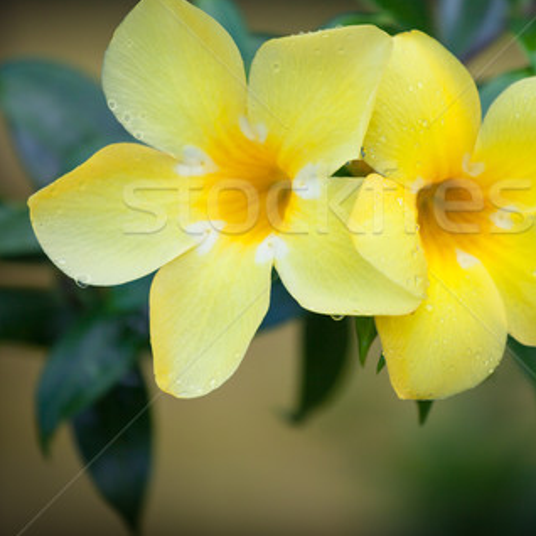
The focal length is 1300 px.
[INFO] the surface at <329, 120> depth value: 28.1cm
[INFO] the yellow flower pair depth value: 27.5cm
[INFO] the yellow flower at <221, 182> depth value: 29.9cm
